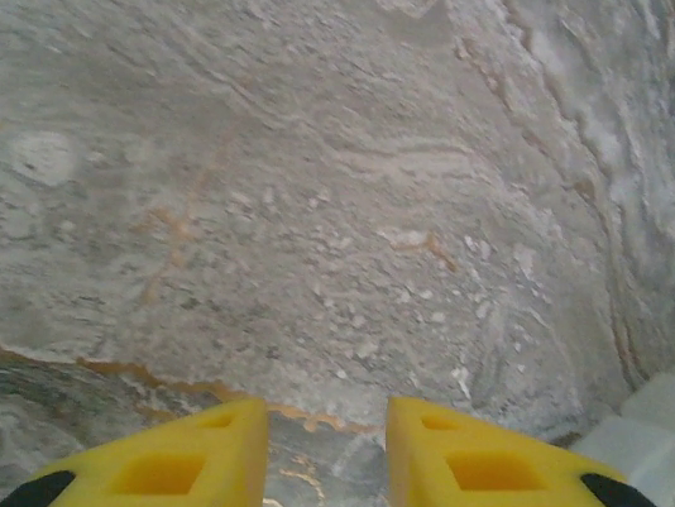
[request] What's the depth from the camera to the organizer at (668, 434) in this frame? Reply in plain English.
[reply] Along the camera's viewing axis, the organizer at (668, 434) is 15.6 centimeters out.
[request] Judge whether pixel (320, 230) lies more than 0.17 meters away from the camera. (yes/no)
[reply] No.
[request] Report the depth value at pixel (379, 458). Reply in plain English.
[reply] From the viewpoint of this photo, pixel (379, 458) is 12.9 centimeters away.
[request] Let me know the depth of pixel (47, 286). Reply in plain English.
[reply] Looking through the camera, pixel (47, 286) is about 9.2 centimeters away.
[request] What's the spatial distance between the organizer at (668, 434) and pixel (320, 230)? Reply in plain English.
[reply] The estimated distance from pixel (320, 230) to the organizer at (668, 434) is 12.7 centimeters.
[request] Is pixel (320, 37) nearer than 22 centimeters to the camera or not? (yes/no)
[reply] Yes.
